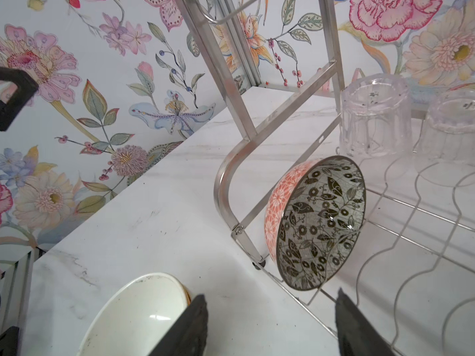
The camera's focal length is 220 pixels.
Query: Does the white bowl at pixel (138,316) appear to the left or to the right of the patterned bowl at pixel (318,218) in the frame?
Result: left
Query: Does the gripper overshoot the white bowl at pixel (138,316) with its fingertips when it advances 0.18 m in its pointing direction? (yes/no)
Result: yes
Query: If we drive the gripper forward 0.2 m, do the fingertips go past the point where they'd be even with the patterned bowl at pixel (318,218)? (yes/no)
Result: yes
